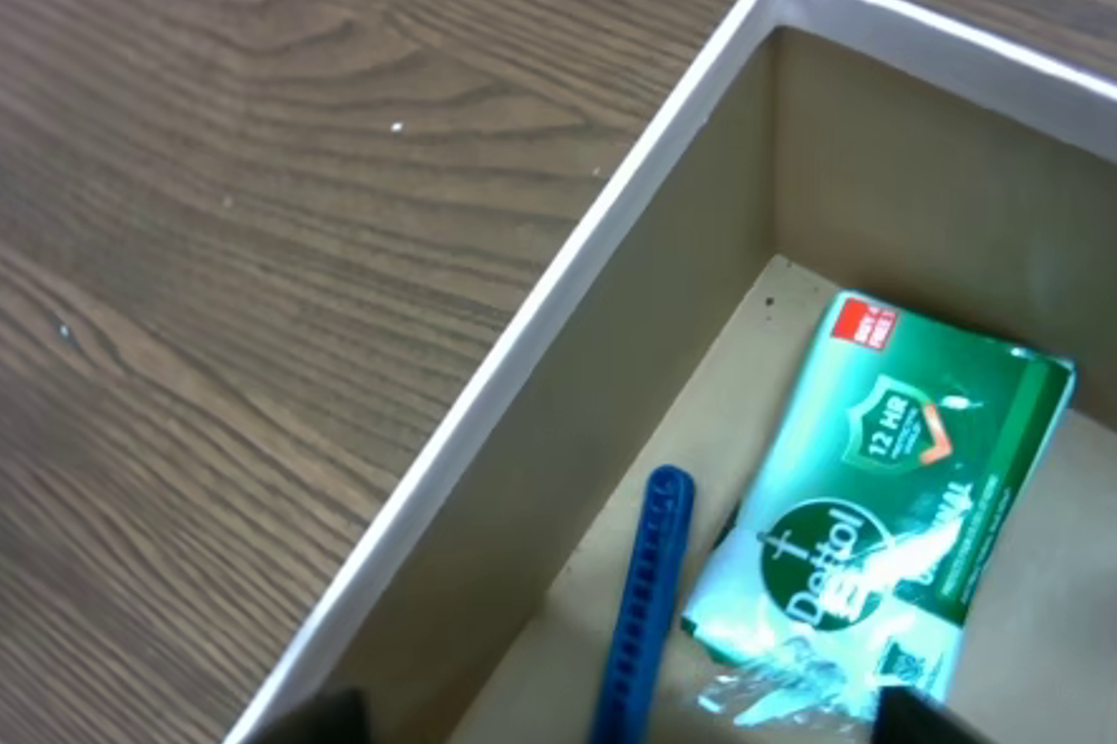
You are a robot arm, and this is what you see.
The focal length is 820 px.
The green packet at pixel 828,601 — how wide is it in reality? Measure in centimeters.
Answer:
Something like 4.9 centimeters.
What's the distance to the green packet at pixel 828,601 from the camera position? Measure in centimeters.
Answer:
The depth is 17.1 centimeters.
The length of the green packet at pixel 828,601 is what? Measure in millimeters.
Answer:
It comes to about 90 millimeters.
